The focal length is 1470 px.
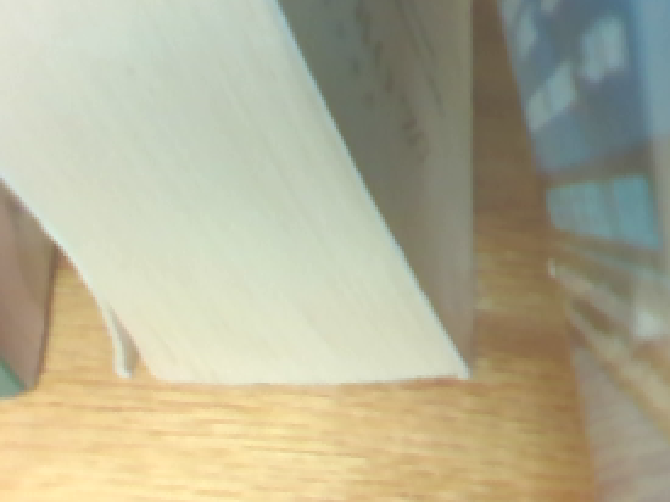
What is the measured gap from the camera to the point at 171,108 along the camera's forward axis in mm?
146

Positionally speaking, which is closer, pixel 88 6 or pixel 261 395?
pixel 88 6

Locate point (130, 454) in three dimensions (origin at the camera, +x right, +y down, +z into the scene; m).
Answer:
(-0.026, 0.026, 0.187)

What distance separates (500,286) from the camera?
0.654ft

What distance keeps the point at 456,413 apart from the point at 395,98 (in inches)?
1.69

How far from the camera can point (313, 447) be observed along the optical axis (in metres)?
0.187

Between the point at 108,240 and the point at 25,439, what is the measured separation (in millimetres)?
37

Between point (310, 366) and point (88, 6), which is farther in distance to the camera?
point (310, 366)

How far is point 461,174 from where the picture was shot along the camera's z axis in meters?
0.203

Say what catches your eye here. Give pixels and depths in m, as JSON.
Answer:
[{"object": "thick cream-paged book", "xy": [64, 10], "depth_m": 0.135}]

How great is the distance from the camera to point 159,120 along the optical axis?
14.7 centimetres

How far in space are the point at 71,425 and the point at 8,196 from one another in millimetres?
30

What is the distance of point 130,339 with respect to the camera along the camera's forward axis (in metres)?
0.189

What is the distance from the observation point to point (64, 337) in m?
0.196

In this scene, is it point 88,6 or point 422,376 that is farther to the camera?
point 422,376

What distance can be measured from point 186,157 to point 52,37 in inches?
0.82

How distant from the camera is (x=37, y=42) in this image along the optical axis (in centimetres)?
13.8

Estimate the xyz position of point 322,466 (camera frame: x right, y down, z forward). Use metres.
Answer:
(-0.002, 0.027, 0.185)
